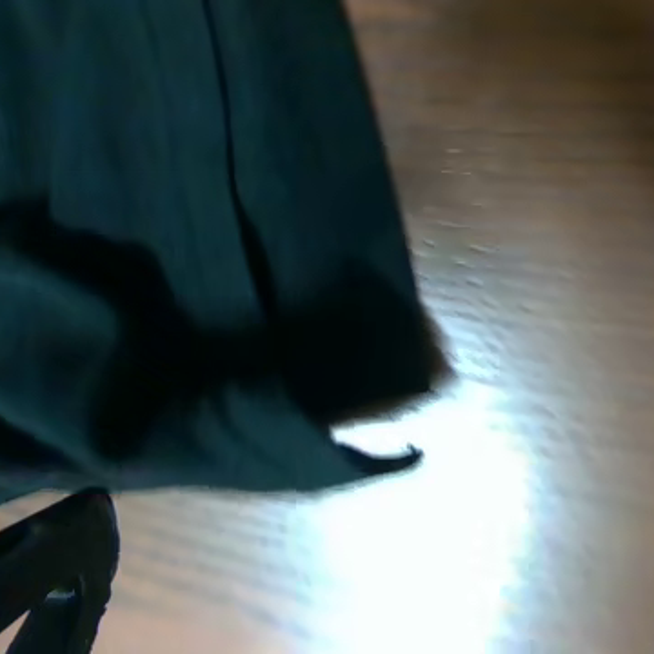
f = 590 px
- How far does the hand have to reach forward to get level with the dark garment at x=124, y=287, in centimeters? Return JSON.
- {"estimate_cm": 6.8}
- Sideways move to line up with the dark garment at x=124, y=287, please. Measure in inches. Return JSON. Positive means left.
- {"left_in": 2.8}
